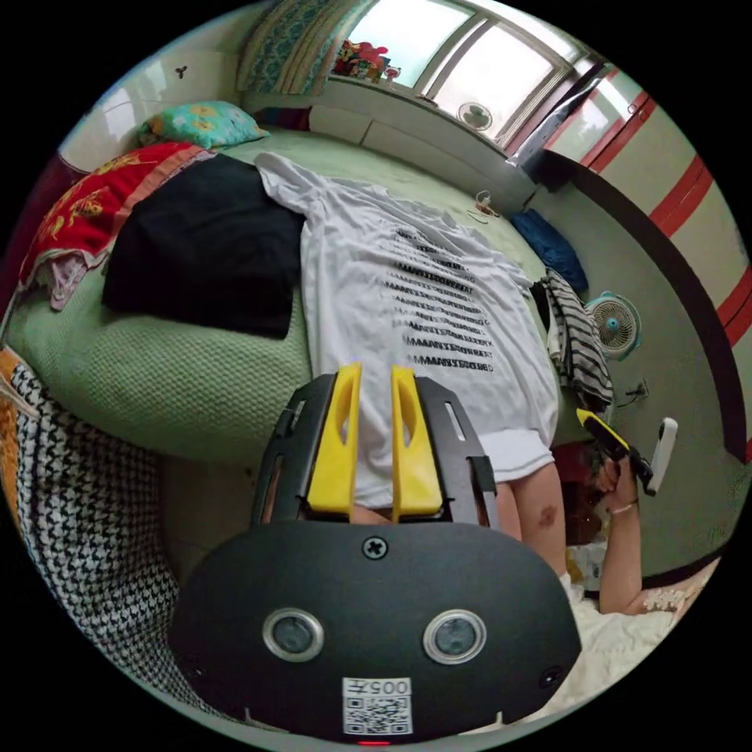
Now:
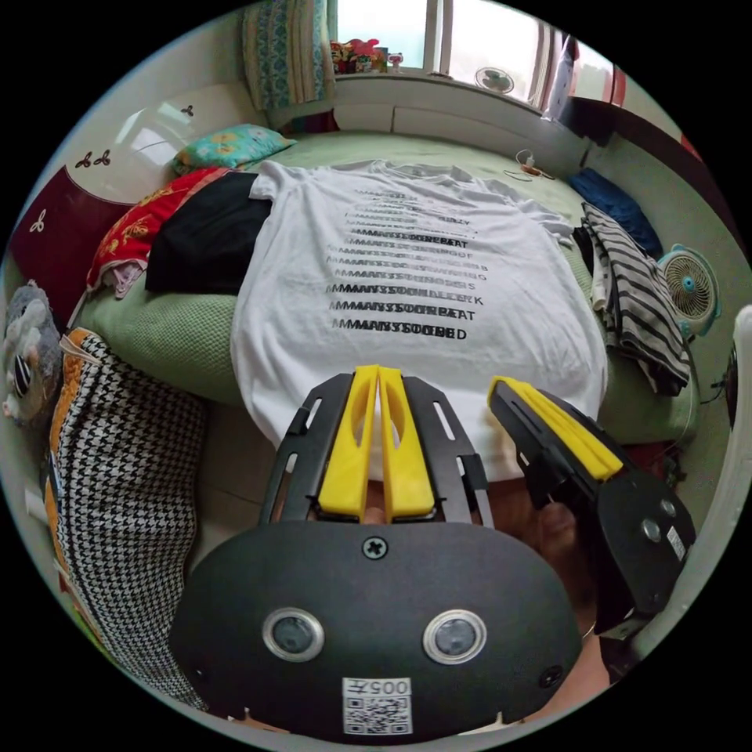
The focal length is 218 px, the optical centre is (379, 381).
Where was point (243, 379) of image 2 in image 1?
hidden
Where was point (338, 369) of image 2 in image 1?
hidden
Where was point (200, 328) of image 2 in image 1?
[224, 382]
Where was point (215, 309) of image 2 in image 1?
[244, 356]
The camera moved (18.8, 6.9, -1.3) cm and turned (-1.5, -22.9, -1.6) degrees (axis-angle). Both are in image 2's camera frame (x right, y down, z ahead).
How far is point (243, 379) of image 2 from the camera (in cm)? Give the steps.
Same point in image 1: hidden, so can't triangulate
Estimated depth ≈ 23.0 cm
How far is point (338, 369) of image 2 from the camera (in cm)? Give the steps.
Same point in image 1: hidden, so can't triangulate
Estimated depth ≈ 22.8 cm
